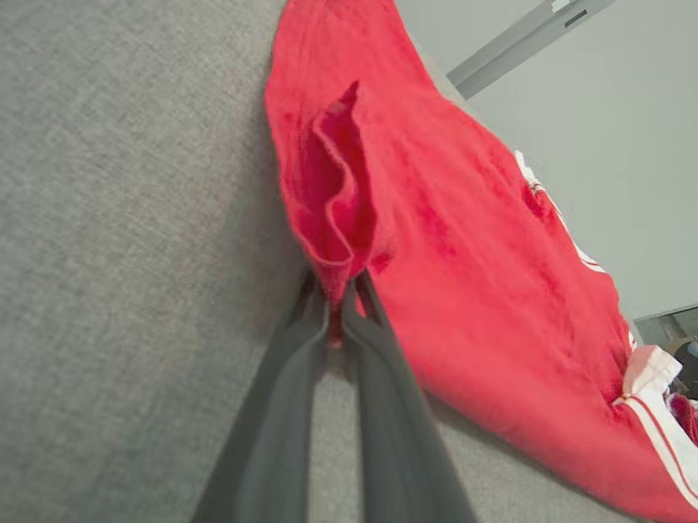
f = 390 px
The segment joining the surface at x=153, y=426 and the surface at x=542, y=103 has a length of 80.6 centimeters.
In camera coordinates, the surface at x=31, y=406 has a depth of 7.0 centimeters.
From where the picture was taken, the surface at x=542, y=103 is about 70.6 centimeters away.
Relative to the camera, the surface at x=153, y=426 sits at a depth of 8.5 centimeters.
Of the surface at x=26, y=340 and the surface at x=673, y=54, the one with the larger depth is the surface at x=673, y=54.
Measured from the camera, the surface at x=33, y=287 is 7.5 centimeters away.
In this image, the depth of the surface at x=128, y=511 is roughly 7.8 centimeters.
